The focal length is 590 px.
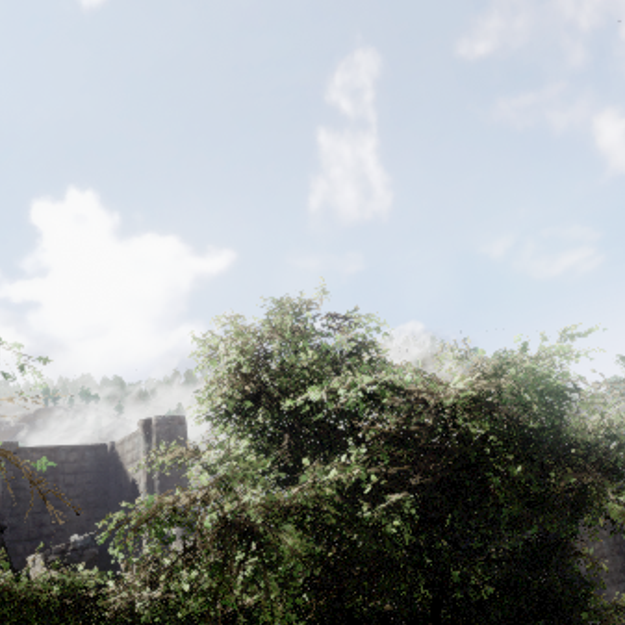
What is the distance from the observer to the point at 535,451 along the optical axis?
30.1 ft

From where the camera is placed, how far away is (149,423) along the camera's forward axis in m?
23.6

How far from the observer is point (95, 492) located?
26216mm

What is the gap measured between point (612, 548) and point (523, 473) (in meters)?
30.6

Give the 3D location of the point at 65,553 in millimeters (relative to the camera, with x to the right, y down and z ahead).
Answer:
(-6181, 6123, 15917)

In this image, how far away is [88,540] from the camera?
16.3 m

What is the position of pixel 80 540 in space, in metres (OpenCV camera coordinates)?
(-5.93, 5.92, 16.21)

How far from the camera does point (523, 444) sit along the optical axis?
9592 mm

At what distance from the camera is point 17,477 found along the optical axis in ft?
81.2

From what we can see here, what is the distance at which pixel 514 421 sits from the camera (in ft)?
29.8

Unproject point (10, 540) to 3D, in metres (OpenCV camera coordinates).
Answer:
(-11.35, 8.65, 23.92)

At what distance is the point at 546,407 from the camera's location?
9.56m

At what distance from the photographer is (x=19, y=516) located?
2434cm
